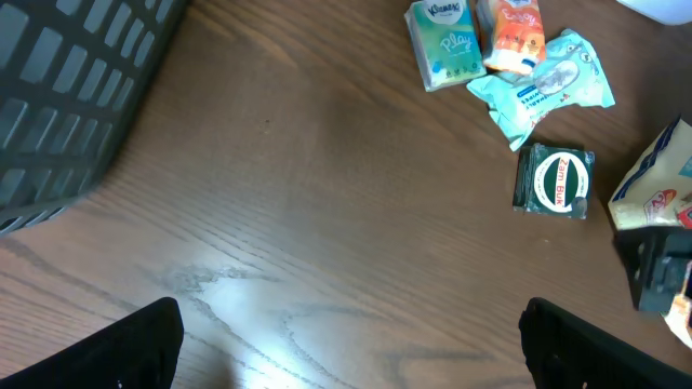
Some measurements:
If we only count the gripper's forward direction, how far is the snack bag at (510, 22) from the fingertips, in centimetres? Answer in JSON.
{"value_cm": 25.2}

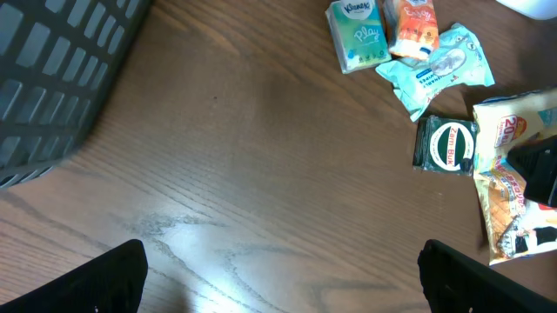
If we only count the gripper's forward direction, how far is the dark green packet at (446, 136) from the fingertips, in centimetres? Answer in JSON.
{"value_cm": 22.9}

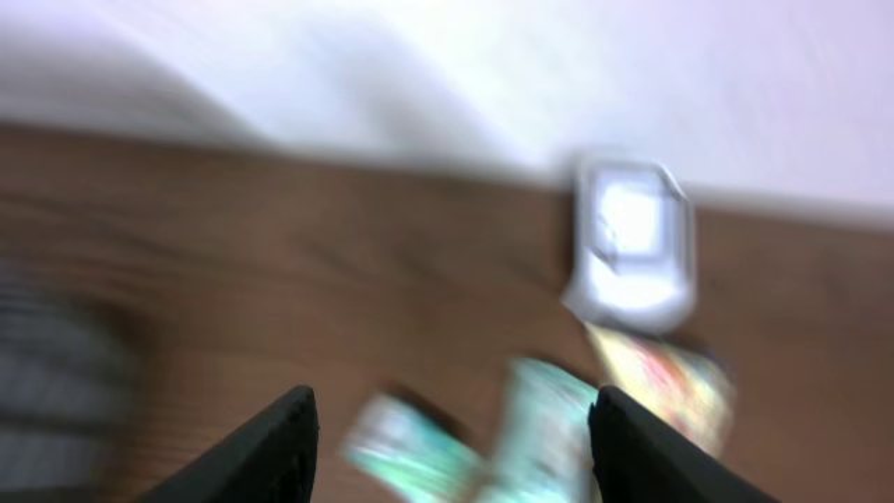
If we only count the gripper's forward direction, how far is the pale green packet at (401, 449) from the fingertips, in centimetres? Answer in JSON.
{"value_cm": 16.4}

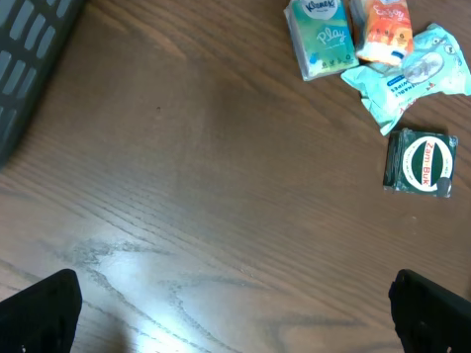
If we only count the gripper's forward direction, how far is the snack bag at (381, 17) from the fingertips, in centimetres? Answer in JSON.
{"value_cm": 25.2}

